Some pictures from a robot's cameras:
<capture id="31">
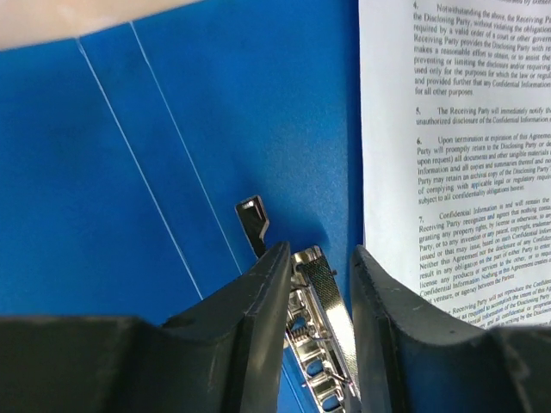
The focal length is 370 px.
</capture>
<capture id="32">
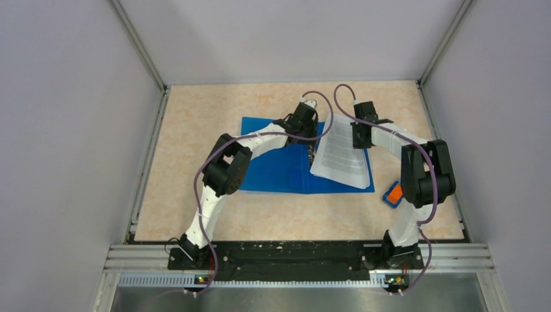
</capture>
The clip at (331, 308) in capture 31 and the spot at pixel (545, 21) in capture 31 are 174 mm apart.
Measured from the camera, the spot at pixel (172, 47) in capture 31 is 140 mm away.
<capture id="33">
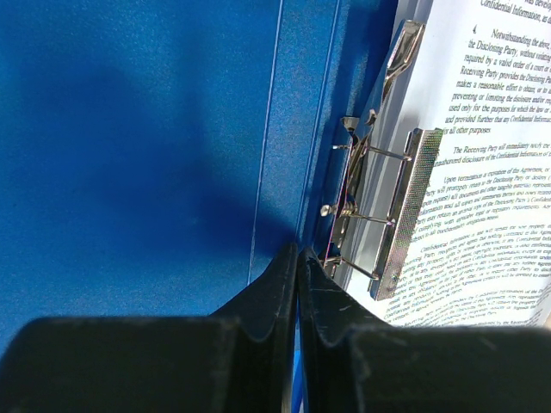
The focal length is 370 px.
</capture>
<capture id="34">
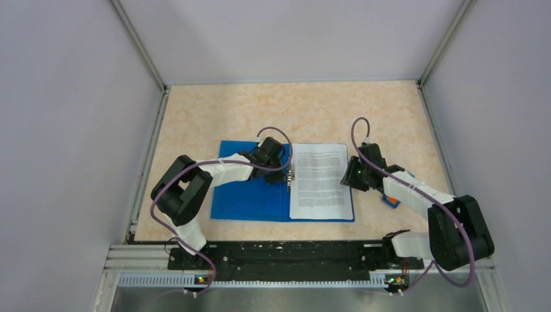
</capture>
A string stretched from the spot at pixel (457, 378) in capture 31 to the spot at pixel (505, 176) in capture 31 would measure 171 mm.
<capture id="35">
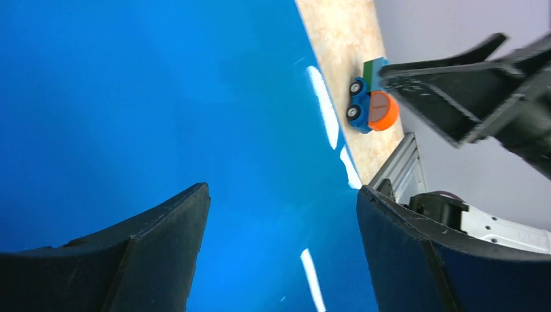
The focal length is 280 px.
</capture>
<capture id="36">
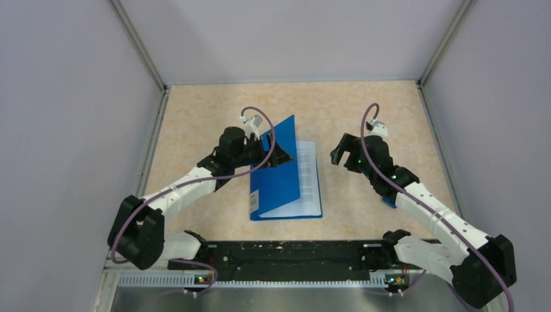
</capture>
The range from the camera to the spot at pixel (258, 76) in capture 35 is 344 mm.
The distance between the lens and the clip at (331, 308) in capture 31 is 159 mm.
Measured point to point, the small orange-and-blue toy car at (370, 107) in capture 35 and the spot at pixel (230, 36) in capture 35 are 277 mm apart.
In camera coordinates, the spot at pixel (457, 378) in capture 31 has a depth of 40 mm.
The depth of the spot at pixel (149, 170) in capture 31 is 146 mm.
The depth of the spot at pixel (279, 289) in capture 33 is 97 mm.
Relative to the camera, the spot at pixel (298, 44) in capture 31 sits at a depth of 147 mm.
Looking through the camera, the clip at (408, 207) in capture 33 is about 128 mm away.
